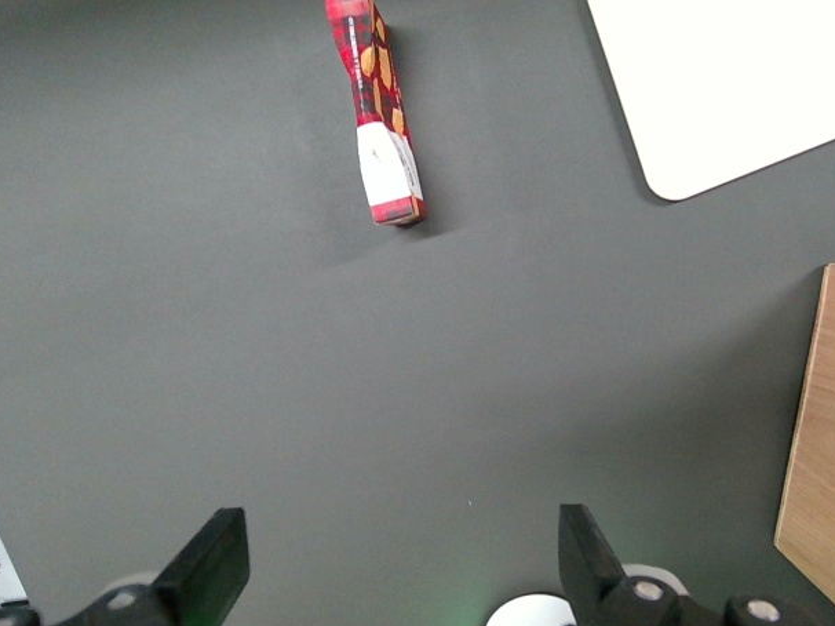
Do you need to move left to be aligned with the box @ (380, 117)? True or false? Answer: true
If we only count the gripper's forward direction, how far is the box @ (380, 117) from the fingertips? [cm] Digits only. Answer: 39
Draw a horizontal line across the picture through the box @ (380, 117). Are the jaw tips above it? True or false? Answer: false
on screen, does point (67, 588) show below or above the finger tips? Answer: below
